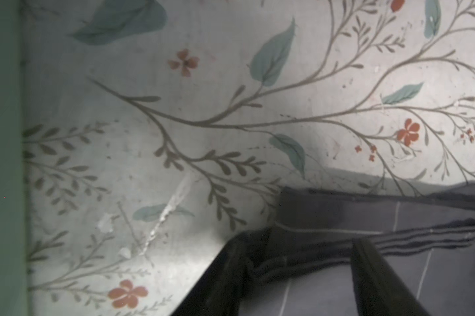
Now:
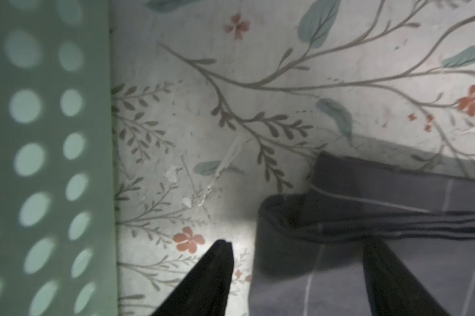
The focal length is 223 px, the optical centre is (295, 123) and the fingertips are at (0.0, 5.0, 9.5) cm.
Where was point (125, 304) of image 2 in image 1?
out of view
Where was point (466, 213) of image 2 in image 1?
[411, 230]
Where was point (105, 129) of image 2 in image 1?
[14, 180]
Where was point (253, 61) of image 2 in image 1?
[202, 98]
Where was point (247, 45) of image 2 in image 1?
[196, 82]
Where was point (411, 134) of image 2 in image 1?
[358, 164]
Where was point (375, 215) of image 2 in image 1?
[335, 242]
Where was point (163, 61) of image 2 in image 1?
[94, 99]
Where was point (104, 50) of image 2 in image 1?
[14, 88]
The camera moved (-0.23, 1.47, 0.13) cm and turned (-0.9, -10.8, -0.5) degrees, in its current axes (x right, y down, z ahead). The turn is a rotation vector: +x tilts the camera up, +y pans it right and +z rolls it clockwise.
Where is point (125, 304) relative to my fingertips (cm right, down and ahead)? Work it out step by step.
In image 1: out of view, so can't triangulate
Depth by eye ≈ 11.5 cm
Right of the camera ≈ -8.8 cm
Down from the camera ≈ 8.8 cm
From the fingertips = (right, down, depth) - fingertips = (-8.8, 8.8, 11.5) - (0.0, 5.0, 9.5) = (-8.8, 3.8, 2.0) cm
Is that point where the fingertips would close? no
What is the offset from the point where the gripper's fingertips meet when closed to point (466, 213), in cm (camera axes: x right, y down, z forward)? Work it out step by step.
In image 1: (411, 230)
Lens distortion: small
Without the rotation = (411, 230) rotated by (0.9, 10.8, 0.5) degrees = (469, 240)
Parallax in y = 240 - 213 = 27 px
Pixels from centre = 240 - 123 = 117 px
Depth = (focal length × move down - pixels from centre × move ahead) / parallax = (223 × 1.47 - 117 × 0.13) / 27 = (327.81 - 15.21) / 27 = 312.6 / 27 = 11.6 cm
Right of the camera ≈ 9.0 cm
Down from the camera ≈ 4.4 cm
From the fingertips = (right, down, depth) - fingertips = (9.0, 4.4, 11.6) - (0.0, 5.0, 9.5) = (9.0, -0.6, 2.1) cm
Is that point where the fingertips would close? no
